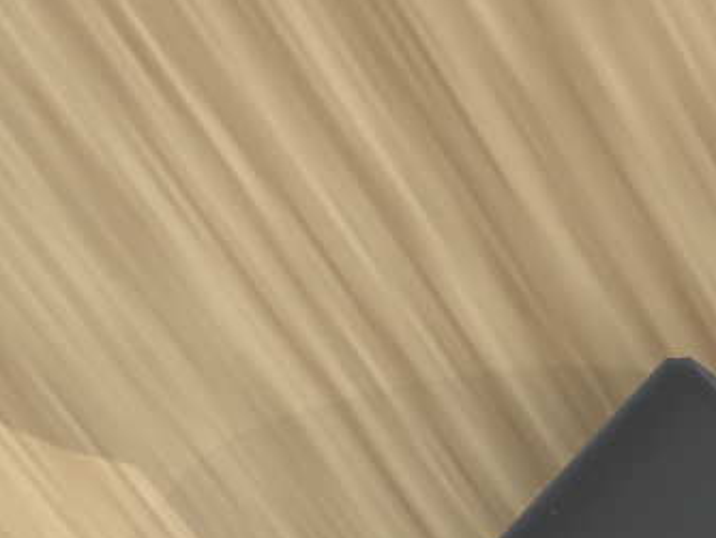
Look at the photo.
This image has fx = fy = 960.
Question: please estimate depth for the point at (230, 393)
A. 11.1 centimeters B. 38.8 centimeters C. 20.7 centimeters
Answer: A

Question: Determine whether the point at (682, 91) is located at a distance greater than 5 centimeters from the camera.
A. No B. Yes
Answer: B

Question: Could you estimate how far the point at (539, 176) is from the camera?
A. 6.3 centimeters B. 10.3 centimeters
Answer: B

Question: Could you estimate how far the point at (406, 93) is from the camera?
A. 10.2 centimeters B. 17.8 centimeters
Answer: A

Question: Along the viewing direction, how far away is the point at (176, 144)?
A. 10.5 centimeters B. 2.7 centimeters C. 5.3 centimeters
Answer: A

Question: What is the depth value of the point at (451, 88)?
A. 45.9 centimeters B. 10.1 centimeters C. 21.6 centimeters
Answer: B

Question: I'm checking: the point at (421, 221) further than 17 centimeters from the camera?
A. No B. Yes
Answer: A

Question: How far apart are the point at (406, 93) and the point at (230, 393) in real space, point to point?
A. 8.5 centimeters B. 3.9 centimeters C. 1.8 centimeters
Answer: B

